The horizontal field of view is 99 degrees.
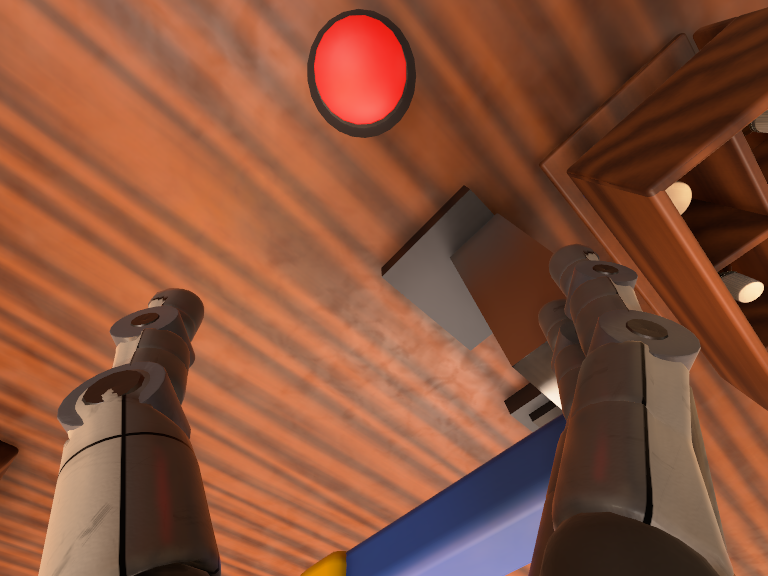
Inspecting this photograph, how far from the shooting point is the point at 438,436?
0.44m

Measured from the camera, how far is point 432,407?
41.8 centimetres

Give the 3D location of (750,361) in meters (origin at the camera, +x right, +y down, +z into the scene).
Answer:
(0.269, 0.054, 0.240)

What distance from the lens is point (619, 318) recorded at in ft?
0.24

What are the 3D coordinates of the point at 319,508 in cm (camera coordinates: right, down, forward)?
(-10.0, 34.2, 50.8)

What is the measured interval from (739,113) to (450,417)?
1.243ft

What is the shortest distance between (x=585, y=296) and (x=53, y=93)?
387mm

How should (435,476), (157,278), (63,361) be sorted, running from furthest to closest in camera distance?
(435,476) > (63,361) > (157,278)

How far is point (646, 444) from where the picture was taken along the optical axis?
4.5 cm

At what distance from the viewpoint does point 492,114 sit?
271 mm

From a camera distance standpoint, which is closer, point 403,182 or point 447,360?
point 403,182

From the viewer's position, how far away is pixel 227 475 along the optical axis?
467 millimetres

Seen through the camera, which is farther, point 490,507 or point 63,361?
point 63,361

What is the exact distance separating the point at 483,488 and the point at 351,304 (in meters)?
0.23

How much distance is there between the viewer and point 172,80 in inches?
10.02

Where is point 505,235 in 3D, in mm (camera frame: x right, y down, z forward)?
(93, -40, 252)

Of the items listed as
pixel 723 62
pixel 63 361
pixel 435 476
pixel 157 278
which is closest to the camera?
pixel 723 62

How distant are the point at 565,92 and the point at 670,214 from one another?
0.15 meters

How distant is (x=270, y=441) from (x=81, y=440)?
426 mm

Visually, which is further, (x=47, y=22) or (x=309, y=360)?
(x=309, y=360)

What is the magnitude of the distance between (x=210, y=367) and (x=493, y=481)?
342mm

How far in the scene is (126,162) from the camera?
280 mm

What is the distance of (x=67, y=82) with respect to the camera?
25.3cm
